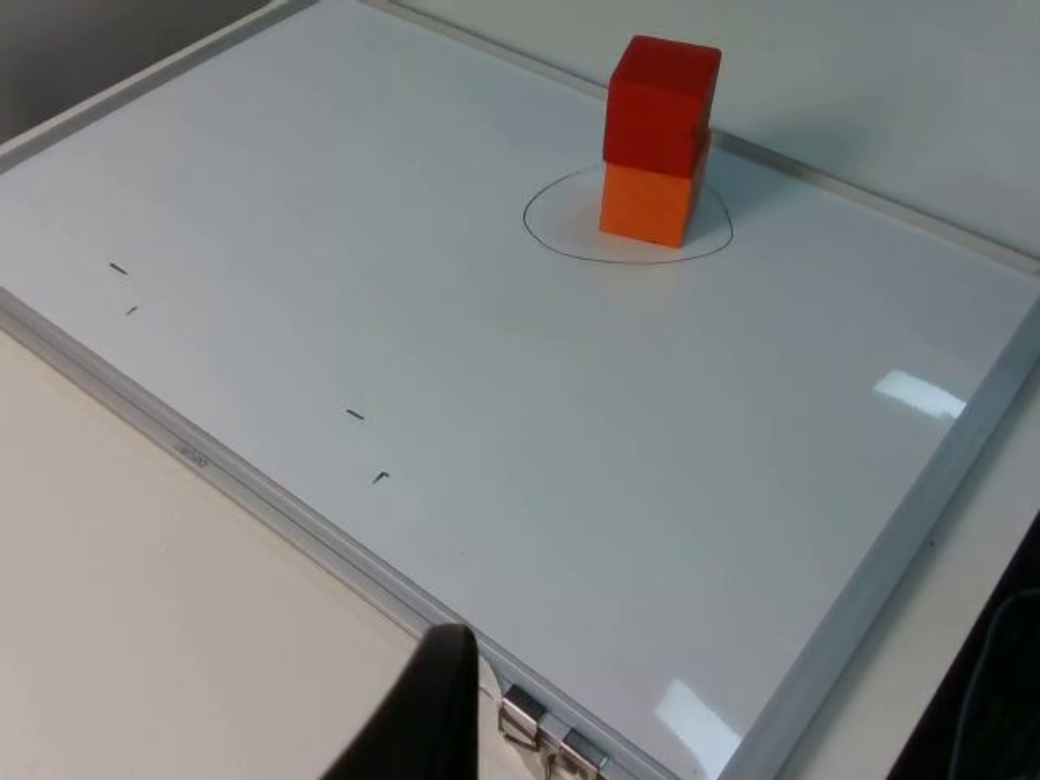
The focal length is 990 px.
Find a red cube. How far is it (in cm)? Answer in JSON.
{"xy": [662, 82], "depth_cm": 52.5}
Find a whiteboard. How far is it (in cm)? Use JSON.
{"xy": [644, 467], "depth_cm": 48.7}
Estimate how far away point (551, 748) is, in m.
0.398
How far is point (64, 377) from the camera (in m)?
0.541
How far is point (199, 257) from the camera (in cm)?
60.0
